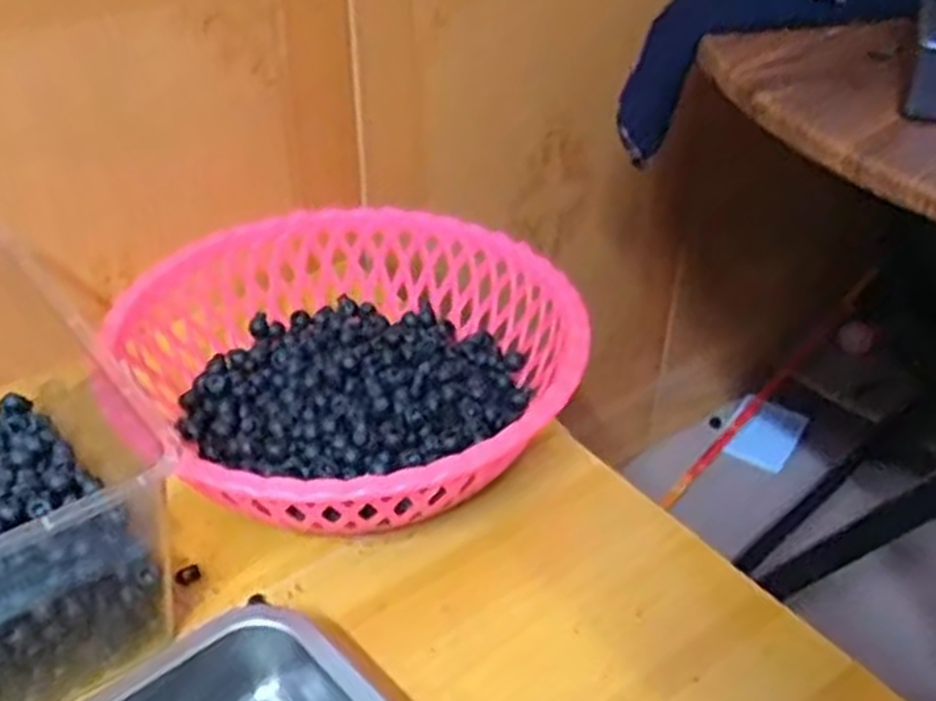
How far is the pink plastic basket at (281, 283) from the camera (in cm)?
66.5
